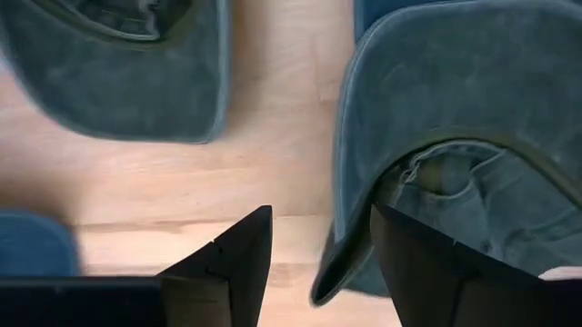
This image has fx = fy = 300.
- Work out how far the surface at <248, 54> is from the camera's viewpoint. A rough figure will do.
- Roughly 9 inches.
- Which is farther from the spot the photo was taken from, the surface at <295, 147> or the surface at <172, 279>?
- The surface at <295, 147>.
- How much distance separates the camera from the surface at <207, 228>? A rough figure will do.
- Roughly 11 inches.
- Range to the surface at <40, 122>? A rough figure will do.
- Roughly 11 inches.
- Is the surface at <515, 98> more distant from the camera than 20 inches? Answer yes or no.
- No.
